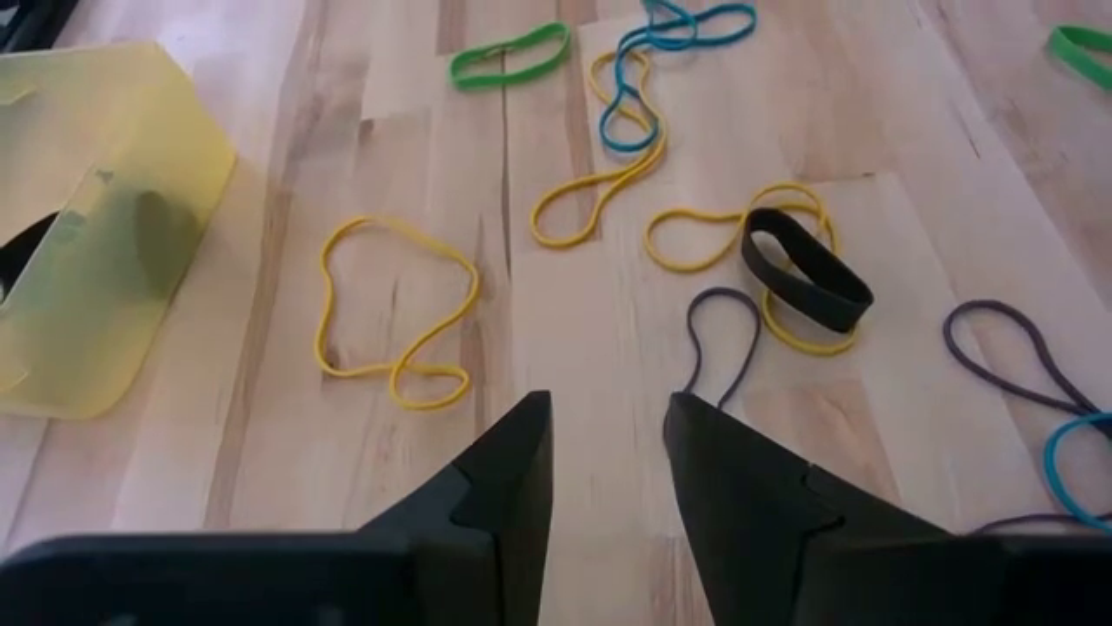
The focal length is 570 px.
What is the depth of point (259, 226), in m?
0.299
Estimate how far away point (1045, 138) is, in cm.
23.9
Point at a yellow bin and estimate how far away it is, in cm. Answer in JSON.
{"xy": [117, 155], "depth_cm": 25.3}
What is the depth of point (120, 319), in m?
0.259
